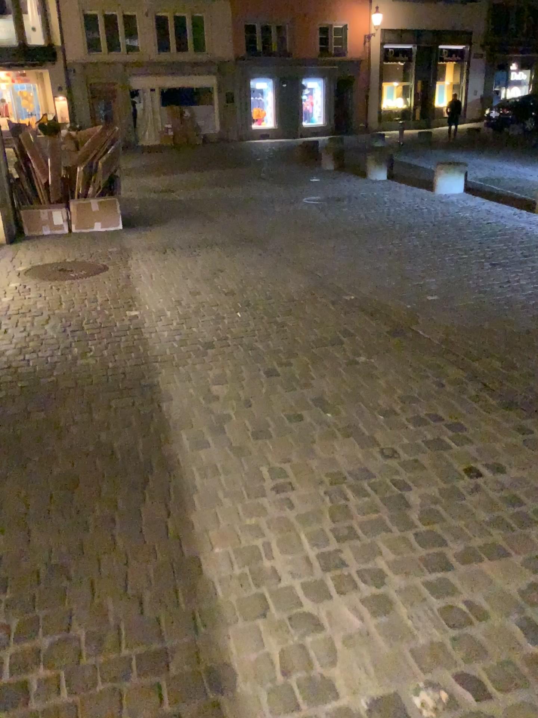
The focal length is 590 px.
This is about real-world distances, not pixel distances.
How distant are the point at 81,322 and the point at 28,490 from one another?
1.99 m

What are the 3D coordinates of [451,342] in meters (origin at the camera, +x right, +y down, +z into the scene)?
(1.13, -0.05, 3.65)

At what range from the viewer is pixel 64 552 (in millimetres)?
1949

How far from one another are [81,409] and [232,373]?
0.83m

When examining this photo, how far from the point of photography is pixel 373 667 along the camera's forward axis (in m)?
1.53

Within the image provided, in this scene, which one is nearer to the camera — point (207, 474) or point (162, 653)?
point (162, 653)

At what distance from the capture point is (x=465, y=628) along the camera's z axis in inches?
64.6

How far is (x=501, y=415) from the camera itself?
2789mm

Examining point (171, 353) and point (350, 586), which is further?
point (171, 353)

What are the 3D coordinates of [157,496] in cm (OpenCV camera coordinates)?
(-42, 55, 223)

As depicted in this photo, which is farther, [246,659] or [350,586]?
[350,586]

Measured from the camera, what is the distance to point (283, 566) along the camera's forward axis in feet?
6.17

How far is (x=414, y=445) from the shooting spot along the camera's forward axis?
8.35 ft

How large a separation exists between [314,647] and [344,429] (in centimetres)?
121

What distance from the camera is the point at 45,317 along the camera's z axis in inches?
167

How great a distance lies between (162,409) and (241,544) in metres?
1.07

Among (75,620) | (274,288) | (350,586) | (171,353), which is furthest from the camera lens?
(274,288)

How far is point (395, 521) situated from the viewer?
2.07 m

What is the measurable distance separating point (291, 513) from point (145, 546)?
1.70ft

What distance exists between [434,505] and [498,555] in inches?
11.7

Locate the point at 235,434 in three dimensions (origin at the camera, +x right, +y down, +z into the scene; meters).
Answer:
(-0.15, 0.38, 2.67)

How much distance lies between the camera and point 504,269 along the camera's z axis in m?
4.95

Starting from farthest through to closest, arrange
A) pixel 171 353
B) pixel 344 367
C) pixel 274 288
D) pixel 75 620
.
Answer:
pixel 274 288, pixel 171 353, pixel 344 367, pixel 75 620
